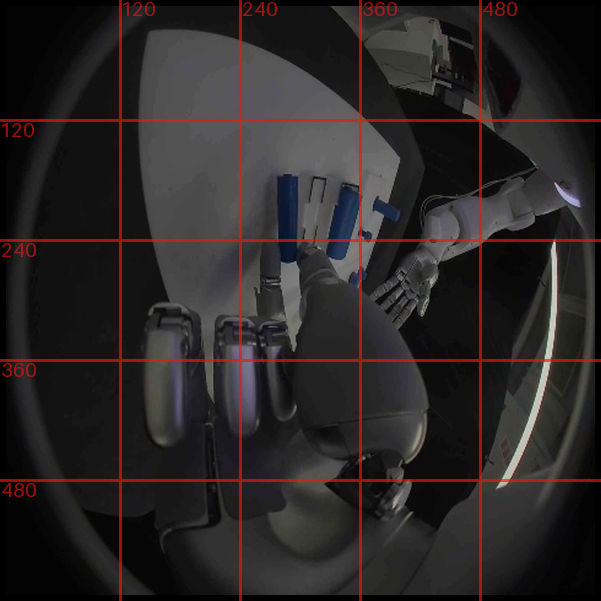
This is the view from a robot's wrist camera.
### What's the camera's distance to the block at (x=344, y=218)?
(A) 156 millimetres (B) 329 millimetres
A

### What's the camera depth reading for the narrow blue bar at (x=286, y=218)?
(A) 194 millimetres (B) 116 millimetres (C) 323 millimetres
B

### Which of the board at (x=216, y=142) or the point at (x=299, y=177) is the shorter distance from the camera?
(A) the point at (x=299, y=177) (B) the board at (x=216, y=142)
B

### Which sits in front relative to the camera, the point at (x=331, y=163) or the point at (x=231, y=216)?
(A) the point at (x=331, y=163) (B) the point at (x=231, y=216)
B

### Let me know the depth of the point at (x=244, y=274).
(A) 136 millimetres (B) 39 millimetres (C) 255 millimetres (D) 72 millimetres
A

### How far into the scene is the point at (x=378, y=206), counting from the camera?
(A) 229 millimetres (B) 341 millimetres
A

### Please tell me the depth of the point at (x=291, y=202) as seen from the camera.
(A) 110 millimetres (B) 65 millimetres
A

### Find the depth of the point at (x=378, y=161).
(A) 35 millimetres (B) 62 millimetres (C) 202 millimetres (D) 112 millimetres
C

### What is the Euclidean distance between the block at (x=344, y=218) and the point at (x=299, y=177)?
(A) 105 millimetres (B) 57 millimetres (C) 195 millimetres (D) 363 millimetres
B

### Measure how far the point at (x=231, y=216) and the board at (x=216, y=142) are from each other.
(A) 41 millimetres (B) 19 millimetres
A

